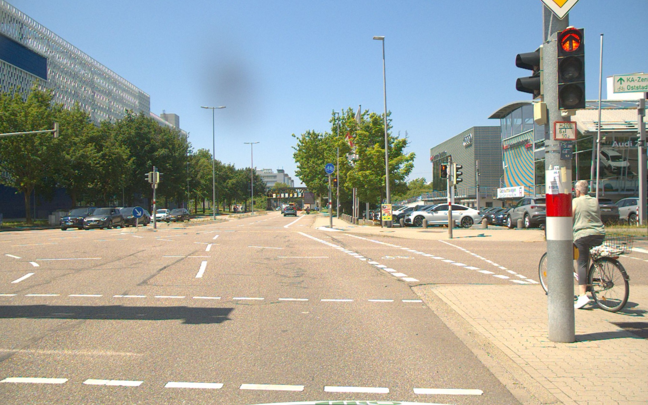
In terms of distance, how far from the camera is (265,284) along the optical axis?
991cm

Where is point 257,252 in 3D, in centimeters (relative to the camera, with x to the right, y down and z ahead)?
(-213, 150, 1622)

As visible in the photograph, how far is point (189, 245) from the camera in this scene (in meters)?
19.0

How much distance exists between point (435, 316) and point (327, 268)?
527 cm

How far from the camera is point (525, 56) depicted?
245 inches

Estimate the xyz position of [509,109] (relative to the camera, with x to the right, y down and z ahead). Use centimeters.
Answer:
(2022, -962, 6119)

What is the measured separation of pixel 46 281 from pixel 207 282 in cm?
308

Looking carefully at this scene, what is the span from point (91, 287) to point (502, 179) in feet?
236

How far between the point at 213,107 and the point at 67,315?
45.4 metres

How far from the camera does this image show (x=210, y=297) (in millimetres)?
8523

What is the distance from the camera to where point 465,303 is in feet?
26.5

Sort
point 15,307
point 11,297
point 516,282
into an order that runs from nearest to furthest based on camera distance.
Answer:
1. point 15,307
2. point 11,297
3. point 516,282

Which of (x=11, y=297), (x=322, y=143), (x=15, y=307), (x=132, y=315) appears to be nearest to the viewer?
(x=132, y=315)

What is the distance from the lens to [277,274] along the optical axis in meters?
11.3

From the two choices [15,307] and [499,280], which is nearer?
[15,307]

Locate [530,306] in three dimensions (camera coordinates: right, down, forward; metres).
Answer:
(2.90, 1.47, 7.85)

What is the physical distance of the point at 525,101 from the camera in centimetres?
5408

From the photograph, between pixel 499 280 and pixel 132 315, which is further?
pixel 499 280

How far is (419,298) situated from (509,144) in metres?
56.2

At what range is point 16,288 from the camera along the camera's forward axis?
9417mm

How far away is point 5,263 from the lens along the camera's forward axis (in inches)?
536

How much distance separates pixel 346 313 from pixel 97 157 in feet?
187
